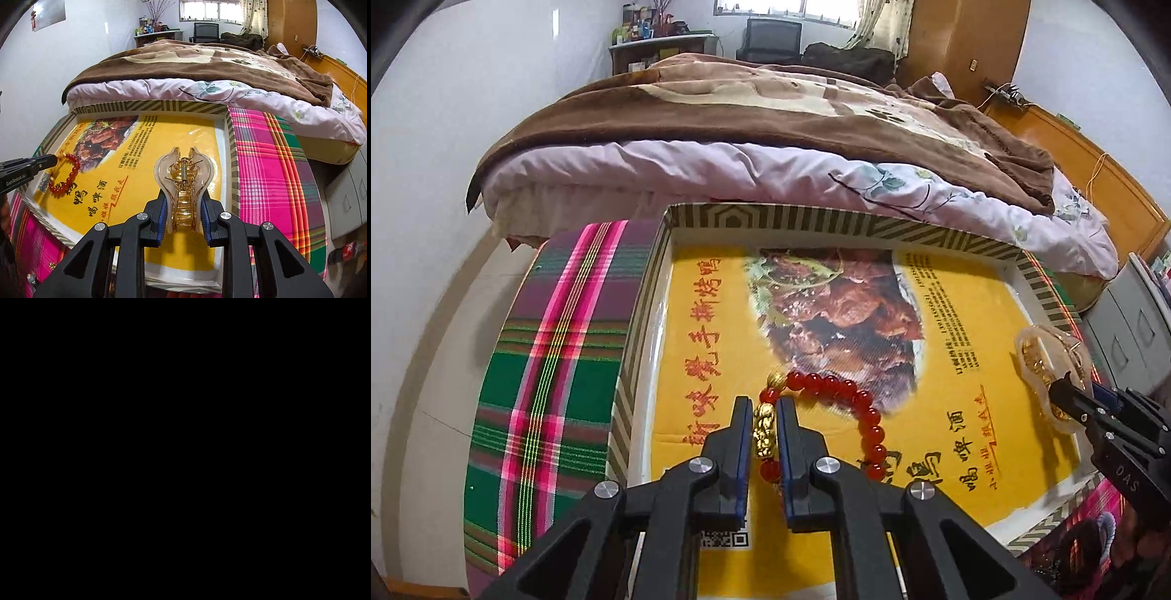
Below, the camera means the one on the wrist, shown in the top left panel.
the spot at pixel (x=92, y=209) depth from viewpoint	0.134 m
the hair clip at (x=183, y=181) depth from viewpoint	0.104 m
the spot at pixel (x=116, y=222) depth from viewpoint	0.126 m
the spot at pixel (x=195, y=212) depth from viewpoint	0.096 m
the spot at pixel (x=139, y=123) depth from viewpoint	0.232 m
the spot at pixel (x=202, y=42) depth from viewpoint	1.823 m
